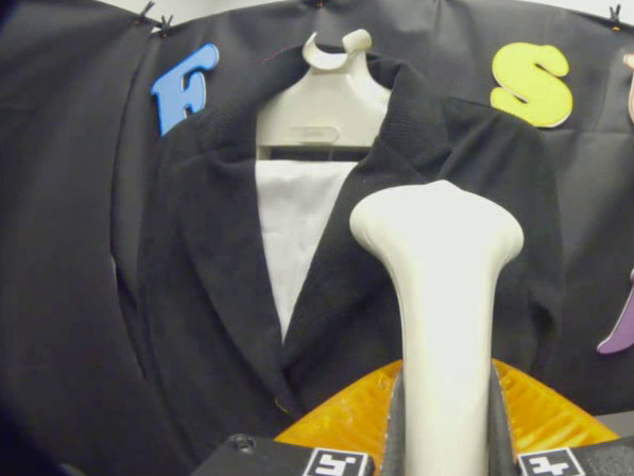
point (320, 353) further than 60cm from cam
no
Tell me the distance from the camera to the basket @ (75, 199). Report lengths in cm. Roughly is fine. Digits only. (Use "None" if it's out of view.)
None
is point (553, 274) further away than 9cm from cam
yes
